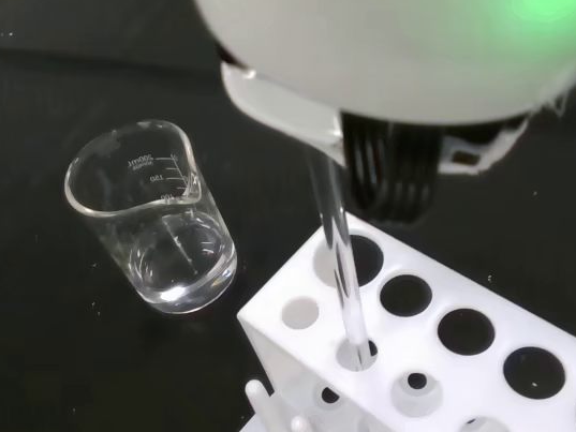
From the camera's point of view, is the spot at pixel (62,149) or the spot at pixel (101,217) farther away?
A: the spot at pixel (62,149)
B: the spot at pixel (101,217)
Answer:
A
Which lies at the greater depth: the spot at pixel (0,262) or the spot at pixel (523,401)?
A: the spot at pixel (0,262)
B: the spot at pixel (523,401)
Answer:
A
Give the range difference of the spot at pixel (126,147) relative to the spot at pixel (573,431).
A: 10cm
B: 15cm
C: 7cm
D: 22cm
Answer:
B
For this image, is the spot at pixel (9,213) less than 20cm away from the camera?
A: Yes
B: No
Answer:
B
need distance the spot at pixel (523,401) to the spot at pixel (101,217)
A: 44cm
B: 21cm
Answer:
B
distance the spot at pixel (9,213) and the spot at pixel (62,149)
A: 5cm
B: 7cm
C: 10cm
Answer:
B
